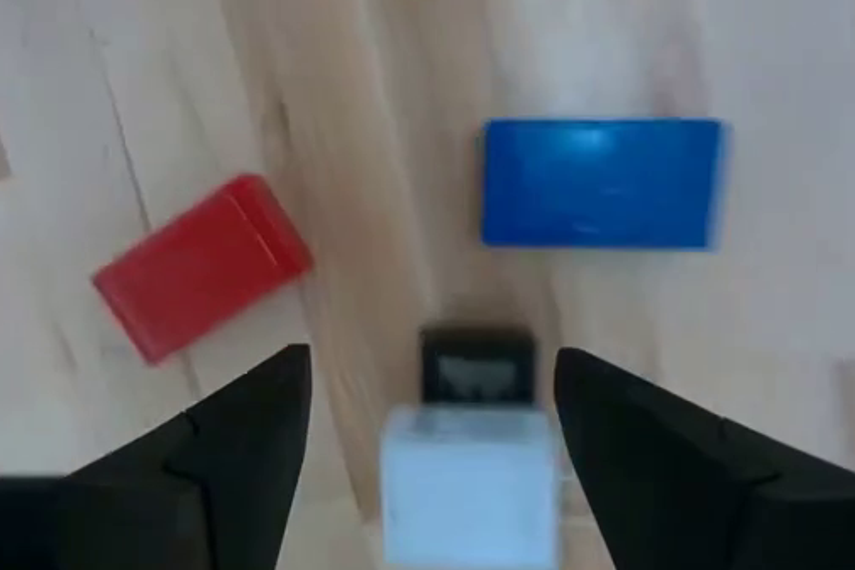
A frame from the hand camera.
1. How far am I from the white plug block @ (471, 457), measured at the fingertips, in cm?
4.2 centimetres
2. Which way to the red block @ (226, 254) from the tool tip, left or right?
left
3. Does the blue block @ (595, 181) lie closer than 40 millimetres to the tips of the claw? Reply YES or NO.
NO
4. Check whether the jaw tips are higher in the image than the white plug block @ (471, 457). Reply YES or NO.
YES
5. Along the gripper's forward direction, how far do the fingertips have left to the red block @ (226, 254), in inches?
2.3 inches
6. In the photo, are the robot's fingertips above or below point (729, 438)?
above
